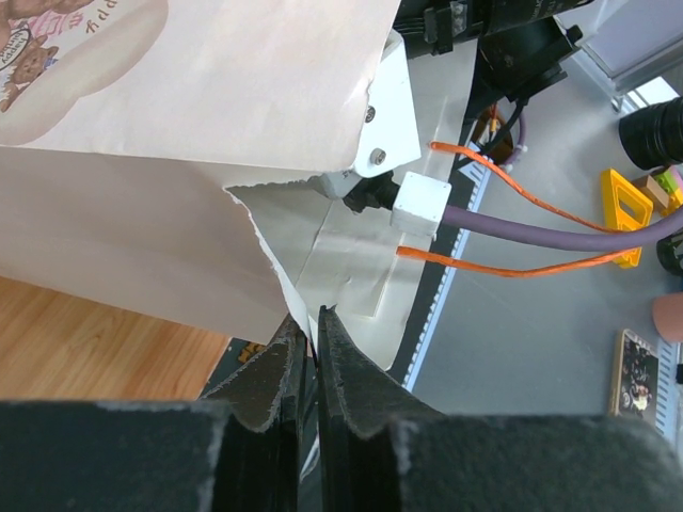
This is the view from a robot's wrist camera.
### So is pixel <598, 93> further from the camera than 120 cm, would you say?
No

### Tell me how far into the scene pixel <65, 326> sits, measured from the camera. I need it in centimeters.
Its depth is about 28.9 cm.

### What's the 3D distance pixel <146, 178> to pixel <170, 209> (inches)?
It's about 0.5 in.

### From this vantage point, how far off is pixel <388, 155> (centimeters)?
Looks like 16.6 cm.

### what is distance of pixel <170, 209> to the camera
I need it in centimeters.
I'd say 12.2 cm.

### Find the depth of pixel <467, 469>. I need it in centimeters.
Pixel <467, 469> sits about 3.1 cm away.

